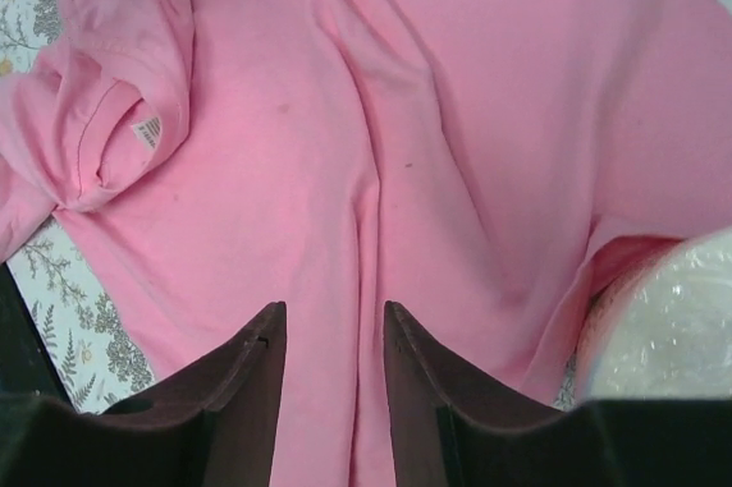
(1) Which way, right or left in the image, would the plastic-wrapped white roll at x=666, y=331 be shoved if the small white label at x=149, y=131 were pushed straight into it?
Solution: right
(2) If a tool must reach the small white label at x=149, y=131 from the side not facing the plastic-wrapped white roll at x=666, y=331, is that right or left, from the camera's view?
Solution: left
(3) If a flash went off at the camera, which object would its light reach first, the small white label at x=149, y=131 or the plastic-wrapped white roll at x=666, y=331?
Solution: the plastic-wrapped white roll
